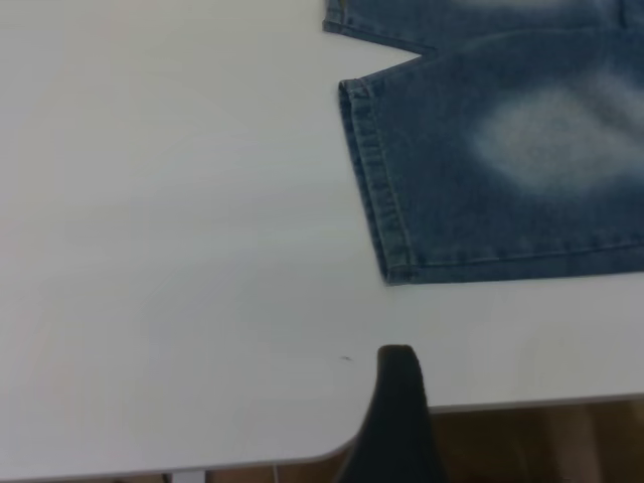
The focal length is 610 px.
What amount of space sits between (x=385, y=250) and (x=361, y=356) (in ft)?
0.246

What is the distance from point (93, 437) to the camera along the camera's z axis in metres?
0.381

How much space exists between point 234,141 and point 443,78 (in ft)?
0.544

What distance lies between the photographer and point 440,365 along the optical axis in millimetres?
401

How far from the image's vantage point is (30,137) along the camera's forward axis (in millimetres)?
460

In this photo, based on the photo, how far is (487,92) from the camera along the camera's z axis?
469 millimetres

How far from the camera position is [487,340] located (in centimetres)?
40.8

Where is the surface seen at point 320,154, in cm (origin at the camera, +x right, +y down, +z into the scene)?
(-0.6, -7.1, 46.0)

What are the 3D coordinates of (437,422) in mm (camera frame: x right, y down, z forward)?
(71, 114, 408)

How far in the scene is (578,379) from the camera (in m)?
0.395

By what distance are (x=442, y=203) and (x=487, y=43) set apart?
0.141 meters

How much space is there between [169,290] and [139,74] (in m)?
0.176

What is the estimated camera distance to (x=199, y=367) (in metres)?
0.404

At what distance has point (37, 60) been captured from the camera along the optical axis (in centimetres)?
48.2

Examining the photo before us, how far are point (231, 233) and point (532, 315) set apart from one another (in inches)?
8.46

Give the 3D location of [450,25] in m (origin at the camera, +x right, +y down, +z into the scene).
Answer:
(0.096, -0.176, 0.491)

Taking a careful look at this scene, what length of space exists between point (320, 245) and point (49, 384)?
0.648 feet

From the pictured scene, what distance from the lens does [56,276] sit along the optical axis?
42.4 cm
